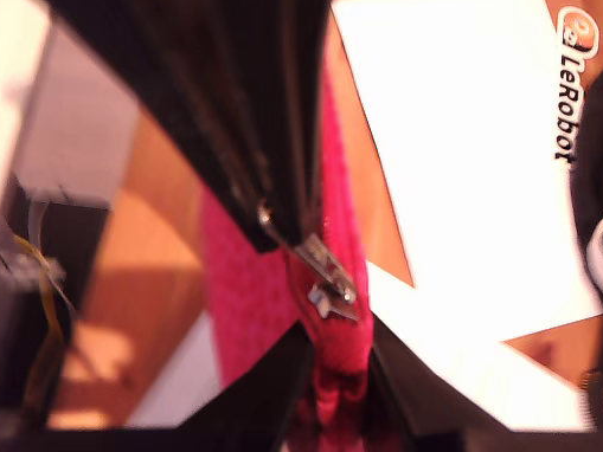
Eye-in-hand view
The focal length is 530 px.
Quick one: depth of the zipper at (331, 277)? Use cm. Answer: 10.6
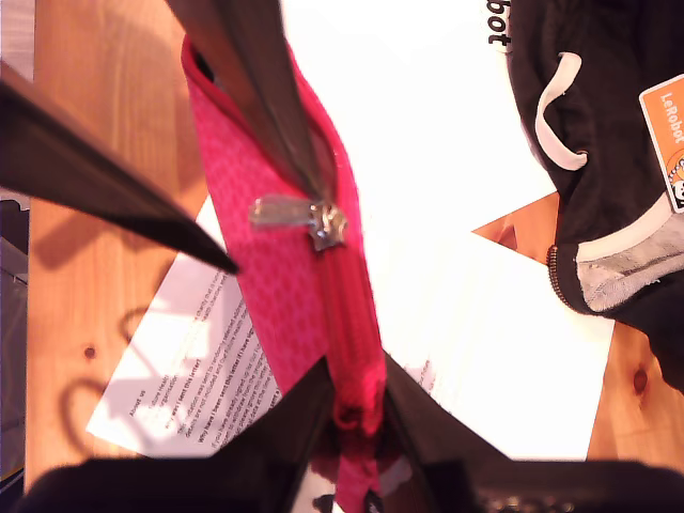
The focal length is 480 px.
Quick one: depth of the zip bag at (280, 294)? Use cm. Answer: 15.5
